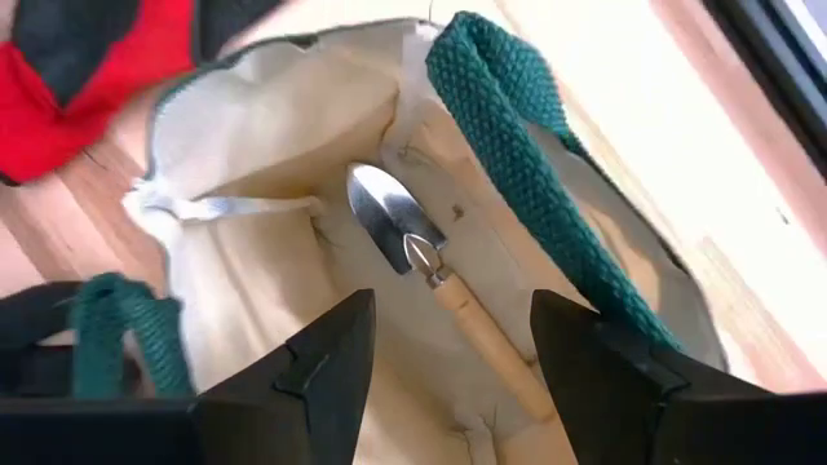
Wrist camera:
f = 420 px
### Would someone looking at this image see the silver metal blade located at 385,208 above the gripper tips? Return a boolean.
True

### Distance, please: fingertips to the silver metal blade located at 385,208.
Roughly 12.4 centimetres

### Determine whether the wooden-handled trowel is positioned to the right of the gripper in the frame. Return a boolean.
False

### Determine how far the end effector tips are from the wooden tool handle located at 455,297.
Roughly 12.1 centimetres

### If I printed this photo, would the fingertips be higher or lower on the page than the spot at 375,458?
Higher

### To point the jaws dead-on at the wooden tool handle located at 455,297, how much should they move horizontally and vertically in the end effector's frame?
Right: 0.8 centimetres and down: 5.7 centimetres

